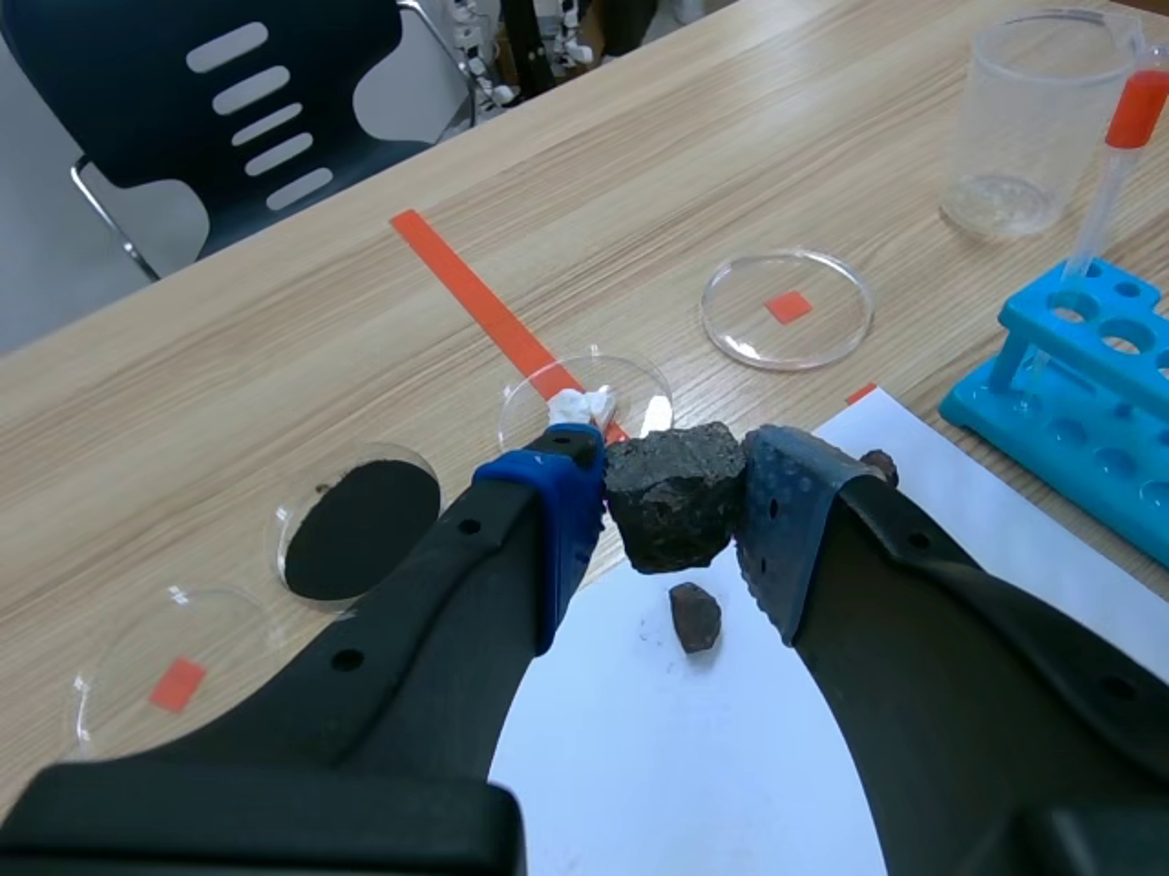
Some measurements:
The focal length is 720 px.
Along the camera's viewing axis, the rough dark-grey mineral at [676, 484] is 13 centimeters out.
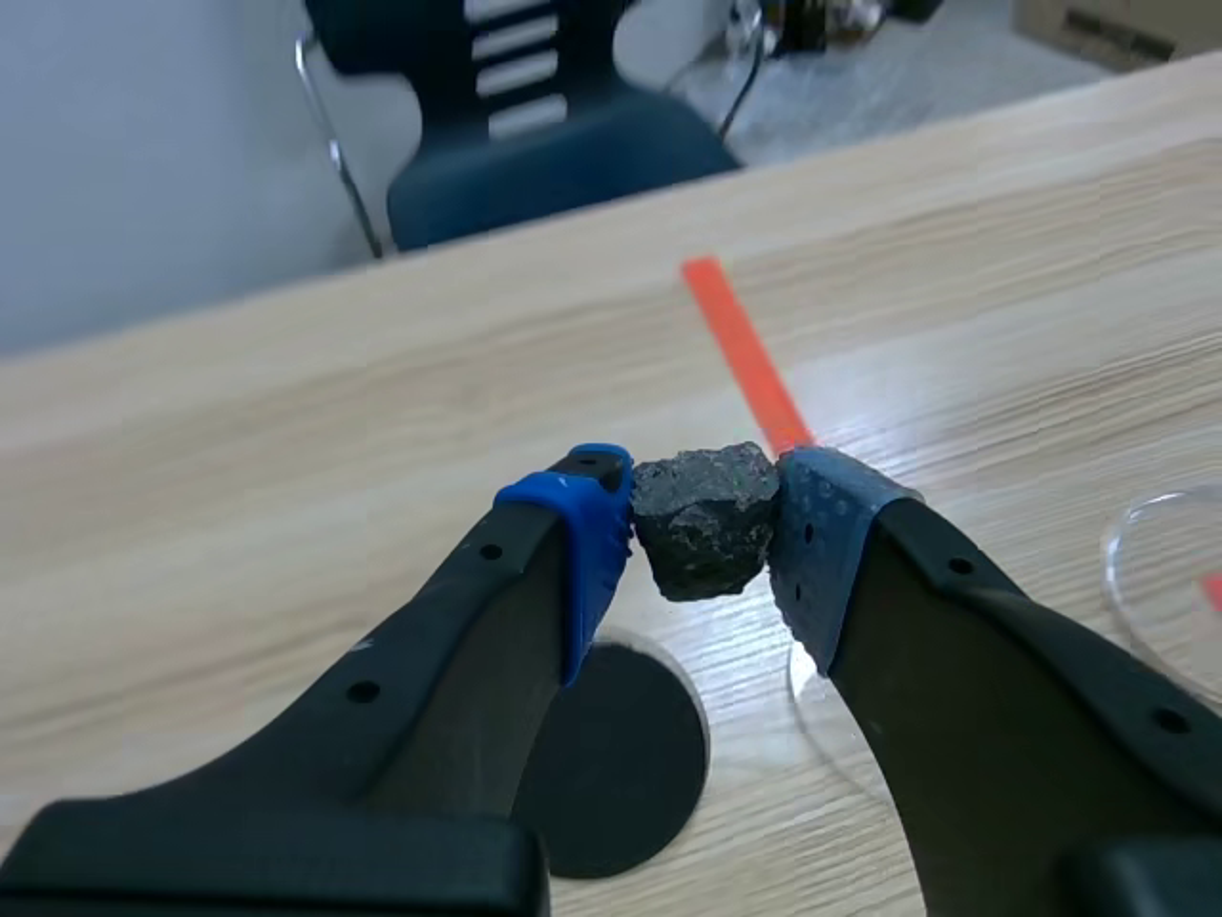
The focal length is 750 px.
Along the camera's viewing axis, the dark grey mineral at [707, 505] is 13 centimeters out.
